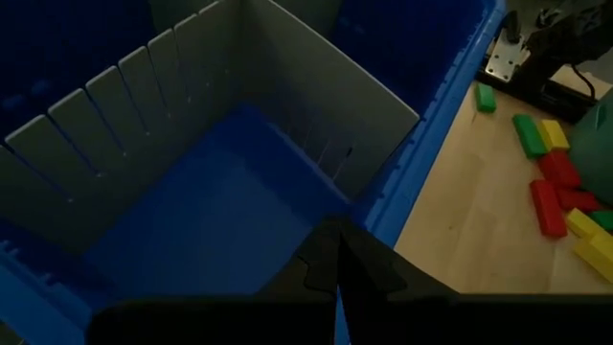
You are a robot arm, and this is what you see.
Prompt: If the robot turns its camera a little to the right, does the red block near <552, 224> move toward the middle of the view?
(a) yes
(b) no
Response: a

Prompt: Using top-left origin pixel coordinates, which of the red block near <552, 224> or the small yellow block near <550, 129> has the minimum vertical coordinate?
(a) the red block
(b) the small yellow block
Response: b

